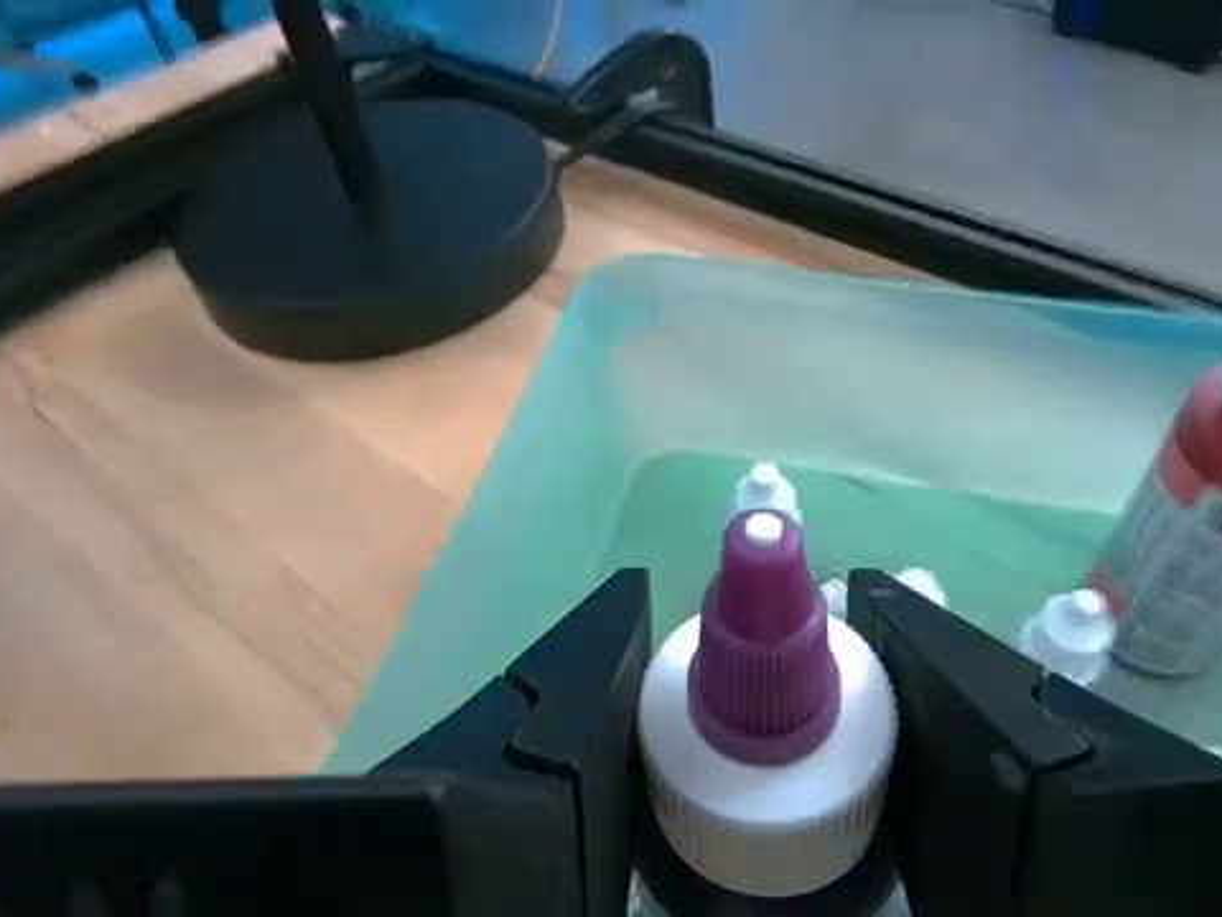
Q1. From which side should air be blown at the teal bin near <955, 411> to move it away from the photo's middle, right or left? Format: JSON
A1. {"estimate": "left"}

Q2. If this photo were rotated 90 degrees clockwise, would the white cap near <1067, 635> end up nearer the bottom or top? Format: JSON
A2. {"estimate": "bottom"}

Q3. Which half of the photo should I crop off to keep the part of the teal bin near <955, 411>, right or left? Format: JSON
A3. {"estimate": "left"}

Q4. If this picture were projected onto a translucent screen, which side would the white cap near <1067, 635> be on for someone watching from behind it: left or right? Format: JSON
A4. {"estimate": "left"}

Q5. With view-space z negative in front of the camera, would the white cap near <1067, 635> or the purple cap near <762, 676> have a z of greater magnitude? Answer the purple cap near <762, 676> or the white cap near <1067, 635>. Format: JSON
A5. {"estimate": "the white cap"}

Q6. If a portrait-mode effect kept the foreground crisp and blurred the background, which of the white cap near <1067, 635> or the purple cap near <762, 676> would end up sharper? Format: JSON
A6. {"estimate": "the purple cap"}

